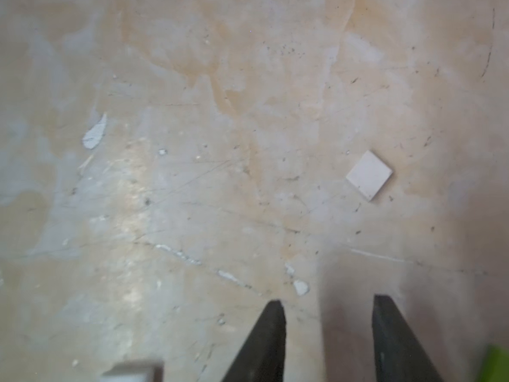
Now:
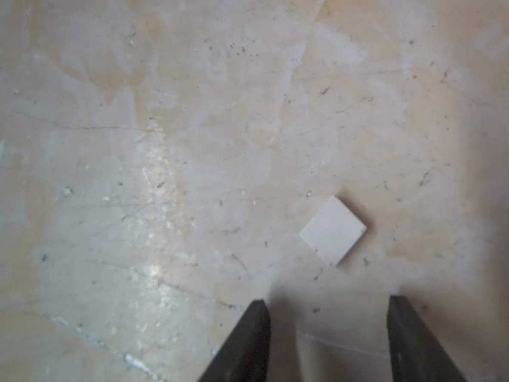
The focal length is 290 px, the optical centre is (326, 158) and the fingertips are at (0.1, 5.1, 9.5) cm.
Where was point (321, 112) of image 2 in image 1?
[352, 95]
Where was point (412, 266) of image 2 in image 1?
[423, 200]
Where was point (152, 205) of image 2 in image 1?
[231, 161]
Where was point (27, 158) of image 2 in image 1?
[127, 127]
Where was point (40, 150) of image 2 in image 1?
[138, 121]
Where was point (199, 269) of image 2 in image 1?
[270, 206]
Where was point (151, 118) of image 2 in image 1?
[226, 98]
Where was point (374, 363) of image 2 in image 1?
[400, 266]
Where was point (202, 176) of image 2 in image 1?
[268, 140]
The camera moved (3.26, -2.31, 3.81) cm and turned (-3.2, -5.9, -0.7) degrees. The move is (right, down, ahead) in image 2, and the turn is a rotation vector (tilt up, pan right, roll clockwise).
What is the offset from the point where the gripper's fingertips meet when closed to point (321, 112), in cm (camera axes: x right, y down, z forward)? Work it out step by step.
In image 1: (352, 95)
Lens distortion: small
Without the rotation = (352, 95) rotated by (3.2, 5.9, 0.7) degrees = (384, 77)
Parallax in x = 384 - 321 = 63 px
Pixels from centre = 384 - 326 = 58 px
Depth = (focal length * move right - pixels from centre * move ahead) / parallax = (290 * 3.26 - 58 * 3.81) / 63 = (945.4 - 220.98) / 63 = 724.42 / 63 = 11.5 cm
Right of the camera = (x - centre x) * depth / focal length = (321 - 326) * 11.5 / 290 = -0.2 cm
Down from the camera = (y - centre y) * depth / focal length = (112 - 158) * 11.5 / 290 = -1.8 cm
From the fingertips = (right, down, depth) - fingertips = (-0.2, -1.8, 11.5) - (0.1, 5.1, 9.5) = (-0.3, -6.9, 2.0) cm
If I closed now, would that point be between the fingertips? no
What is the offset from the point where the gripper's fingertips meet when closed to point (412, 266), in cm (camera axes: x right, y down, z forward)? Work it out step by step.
In image 1: (423, 200)
Lens distortion: small
Without the rotation = (423, 200) rotated by (3.2, 5.9, 0.7) degrees = (456, 186)
Parallax in y = 186 - 266 = -80 px
Pixels from centre = 186 - 158 = 28 px
Depth = (focal length * move down - pixels from centre * move ahead) / parallax = (290 * (-2.31) - 28 * 3.81) / (-80) = (-669.9 - 106.68) / (-80) = -776.58 / (-80) = 9.7 cm
Right of the camera ~ 2.9 cm
Down from the camera ~ 3.4 cm
From the fingertips = (right, down, depth) - fingertips = (2.9, 3.4, 9.7) - (0.1, 5.1, 9.5) = (2.8, -1.7, 0.2) cm
If I closed now, would that point be between the fingertips? maybe
